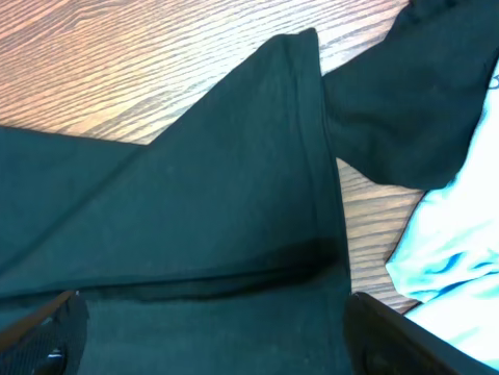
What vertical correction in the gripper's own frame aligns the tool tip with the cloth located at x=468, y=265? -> You'd move 7.3 cm down.
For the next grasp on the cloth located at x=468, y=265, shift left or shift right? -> Looks like right.
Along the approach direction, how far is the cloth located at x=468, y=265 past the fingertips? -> The cloth located at x=468, y=265: 11.6 cm.
